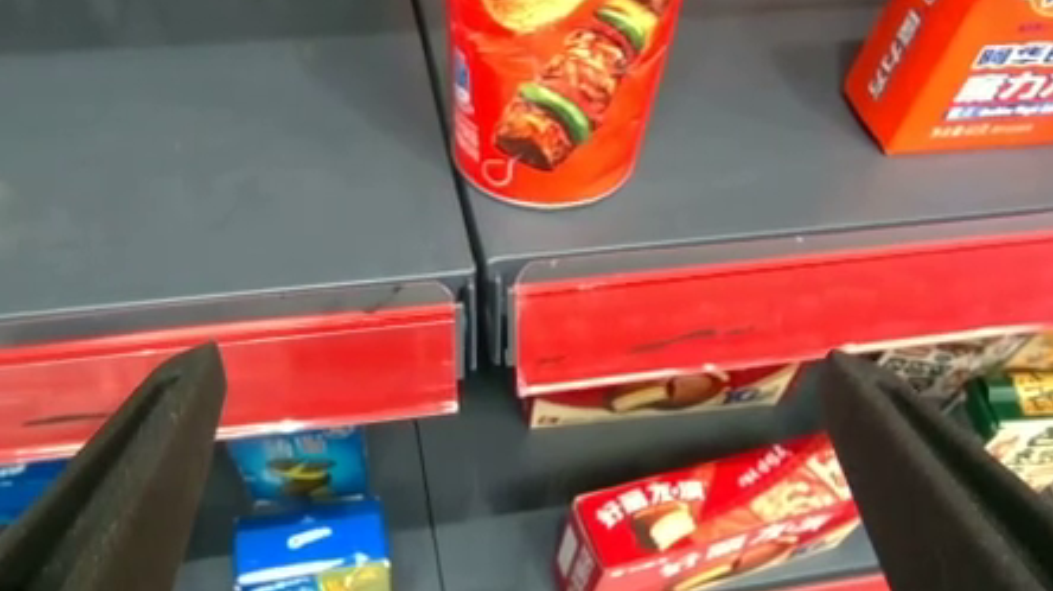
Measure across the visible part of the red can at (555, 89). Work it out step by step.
True size ~ 6.2 cm
Endpoints: (454, 89), (655, 89)
Size in the image = 655 - 454 = 201 px
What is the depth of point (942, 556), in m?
0.092
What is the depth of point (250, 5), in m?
0.327
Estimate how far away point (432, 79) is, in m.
0.307
